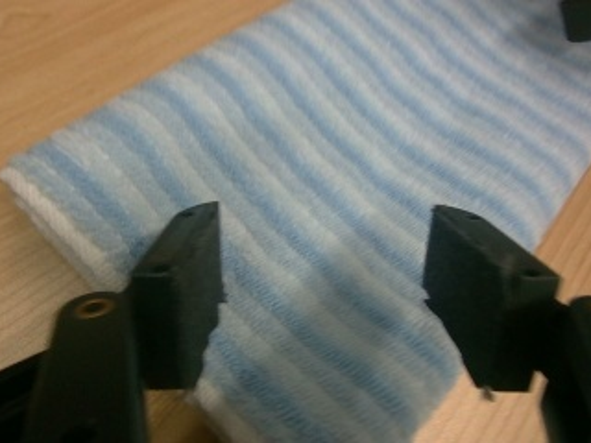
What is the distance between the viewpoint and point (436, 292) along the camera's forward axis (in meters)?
0.10

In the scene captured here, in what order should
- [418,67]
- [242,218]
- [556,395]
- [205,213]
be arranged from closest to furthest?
[556,395] → [205,213] → [242,218] → [418,67]

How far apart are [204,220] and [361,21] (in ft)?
0.46

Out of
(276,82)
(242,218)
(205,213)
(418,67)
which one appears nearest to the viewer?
(205,213)

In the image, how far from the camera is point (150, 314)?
7.0 cm

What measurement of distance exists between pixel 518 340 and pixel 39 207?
11.4 centimetres

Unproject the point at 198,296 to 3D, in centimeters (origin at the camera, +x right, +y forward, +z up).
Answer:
(-1.9, 7.9, -1.5)

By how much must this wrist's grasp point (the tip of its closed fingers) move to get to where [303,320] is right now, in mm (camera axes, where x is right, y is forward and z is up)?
(-5, 12, -23)

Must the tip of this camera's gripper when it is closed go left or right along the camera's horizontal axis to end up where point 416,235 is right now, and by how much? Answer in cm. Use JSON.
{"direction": "right", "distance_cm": 3.6}

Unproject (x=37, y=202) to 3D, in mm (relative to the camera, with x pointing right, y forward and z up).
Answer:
(-66, 100, 5)

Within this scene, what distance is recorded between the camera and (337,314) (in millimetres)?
129

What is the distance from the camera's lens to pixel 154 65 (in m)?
0.16

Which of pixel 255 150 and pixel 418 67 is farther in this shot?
pixel 418 67

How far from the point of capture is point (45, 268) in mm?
120

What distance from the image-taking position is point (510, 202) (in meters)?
0.16

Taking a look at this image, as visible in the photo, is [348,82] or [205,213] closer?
[205,213]

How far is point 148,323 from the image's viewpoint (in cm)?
7.0

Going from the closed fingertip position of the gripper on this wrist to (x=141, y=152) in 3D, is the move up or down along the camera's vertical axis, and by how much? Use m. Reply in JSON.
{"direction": "up", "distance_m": 0.029}

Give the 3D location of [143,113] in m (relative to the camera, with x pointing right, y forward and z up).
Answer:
(-0.051, 0.134, 0.036)

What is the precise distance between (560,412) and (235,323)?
0.07 meters

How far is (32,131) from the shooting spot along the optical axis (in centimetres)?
13.7

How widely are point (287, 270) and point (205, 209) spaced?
44mm

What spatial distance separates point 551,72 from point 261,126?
15.3cm

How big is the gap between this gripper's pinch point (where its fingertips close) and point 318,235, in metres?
0.03

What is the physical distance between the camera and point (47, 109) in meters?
0.14

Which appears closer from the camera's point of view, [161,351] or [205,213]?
[161,351]

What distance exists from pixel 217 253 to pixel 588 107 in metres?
0.20
